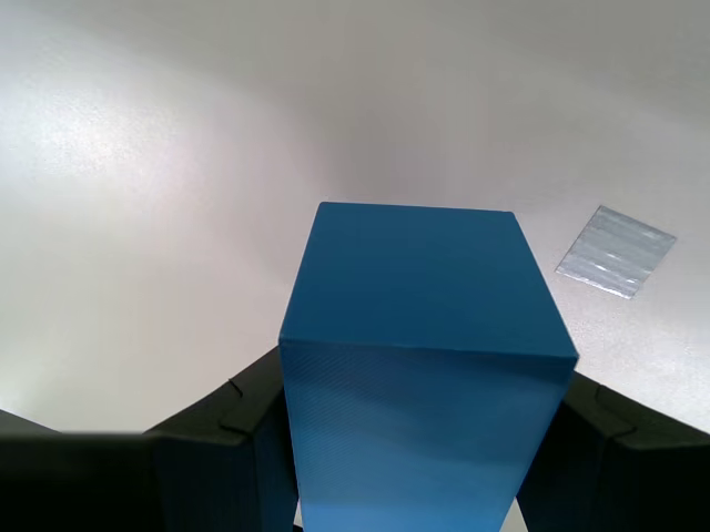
Input: Under 0.1 m from the camera, the spot at (429, 442)?
Output: Yep.
Input: Which of the two, the spot at (272, 456) or the spot at (216, 382), is further from the camera? Answer in a sentence.
Output: Out of the spot at (272, 456) and the spot at (216, 382), the one further from the camera is the spot at (216, 382).
Input: Which is closer to the camera if you compare the spot at (256, 195) and the spot at (196, 28)? Answer in a sentence.
Output: From the camera's viewpoint, the closer of the spot at (256, 195) and the spot at (196, 28) is the spot at (196, 28).
Input: Estimate depth: the spot at (34, 236). Answer in a sentence.
Output: The spot at (34, 236) appears at a camera distance of 0.16 m.
Input: What is the depth value of the spot at (631, 324)? Answer in a sentence.
Output: Relative to the camera, the spot at (631, 324) sits at a depth of 0.14 m.
